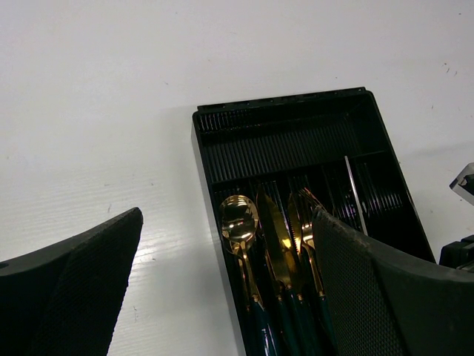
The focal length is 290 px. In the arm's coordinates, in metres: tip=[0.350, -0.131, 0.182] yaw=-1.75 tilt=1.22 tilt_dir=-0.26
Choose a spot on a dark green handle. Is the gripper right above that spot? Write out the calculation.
Dark green handle: at (286, 324)
Spot straight below the gripper: (198, 247)
Offset right in the picture ≈ 0.090 m
Offset up in the picture ≈ -0.074 m
Picture right, in the arm's axes = (cos(yaw), sin(yaw)) = (cos(-1.75), sin(-1.75)) = (-0.178, -0.984)
Picture up, in the arm's axes = (-sin(yaw), cos(yaw)) = (0.984, -0.178)
Move = offset right · picture right + offset up · picture up = 0.090 · (-0.178, -0.984) + (-0.074) · (0.984, -0.178) = (-0.089, -0.075) m
New position = tip + move = (0.350, -0.131) + (-0.089, -0.075) = (0.261, -0.206) m
Distance to move = √((-0.089)² + (-0.075)²) = 0.116 m
Lined up (within 0.02 m)? 0.116 ≥ 0.02, so no
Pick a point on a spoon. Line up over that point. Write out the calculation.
Spoon: at (239, 215)
Spot straight below the gripper: (198, 247)
Offset right in the picture ≈ 0.034 m
Offset up in the picture ≈ 0.025 m
Picture right, in the arm's axes = (cos(yaw), sin(yaw)) = (cos(-1.75), sin(-1.75)) = (-0.178, -0.984)
Picture up, in the arm's axes = (-sin(yaw), cos(yaw)) = (0.984, -0.178)
Move = offset right · picture right + offset up · picture up = 0.034 · (-0.178, -0.984) + 0.025 · (0.984, -0.178) = (0.019, -0.038) m
New position = tip + move = (0.350, -0.131) + (0.019, -0.038) = (0.369, -0.169) m
Distance to move = √(0.019² + (-0.038)²) = 0.042 m
Lined up before moving (within 0.02 m)? 0.042 ≥ 0.02, so no
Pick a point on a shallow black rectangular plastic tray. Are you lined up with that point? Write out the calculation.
Shallow black rectangular plastic tray: at (286, 144)
Spot straight below the gripper: (198, 247)
Offset right in the picture ≈ 0.101 m
Offset up in the picture ≈ 0.124 m
Picture right, in the arm's axes = (cos(yaw), sin(yaw)) = (cos(-1.75), sin(-1.75)) = (-0.178, -0.984)
Picture up, in the arm's axes = (-sin(yaw), cos(yaw)) = (0.984, -0.178)
Move = offset right · picture right + offset up · picture up = 0.101 · (-0.178, -0.984) + 0.124 · (0.984, -0.178) = (0.104, -0.121) m
New position = tip + move = (0.350, -0.131) + (0.104, -0.121) = (0.454, -0.252) m
Distance to move = √(0.104² + (-0.121)²) = 0.160 m
Lined up (within 0.02 m)? 0.160 ≥ 0.02, so no
